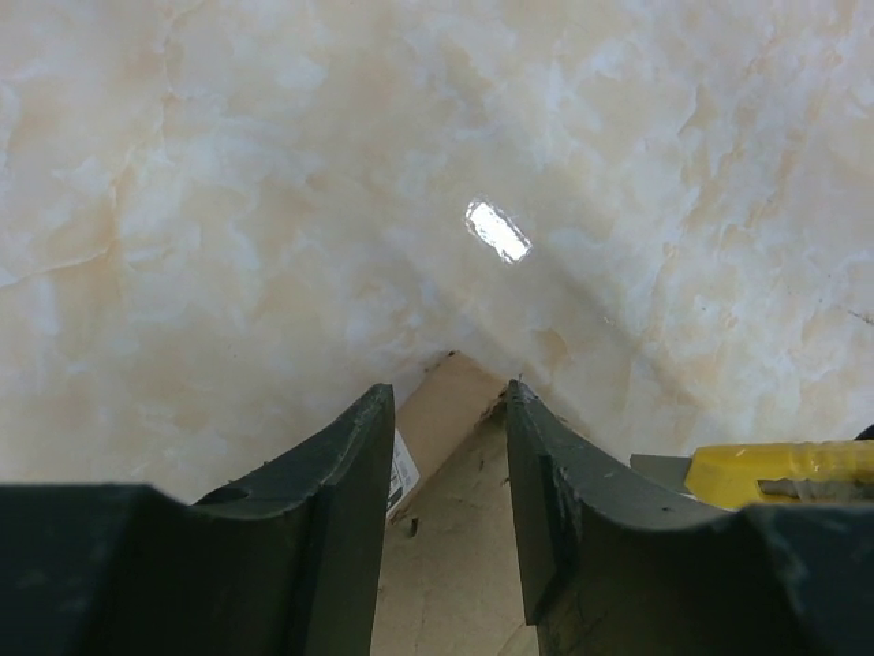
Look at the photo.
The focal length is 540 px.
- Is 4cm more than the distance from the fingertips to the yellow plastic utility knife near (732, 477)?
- no
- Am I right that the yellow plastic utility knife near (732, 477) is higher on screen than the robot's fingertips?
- no
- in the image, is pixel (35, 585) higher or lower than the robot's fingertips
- lower
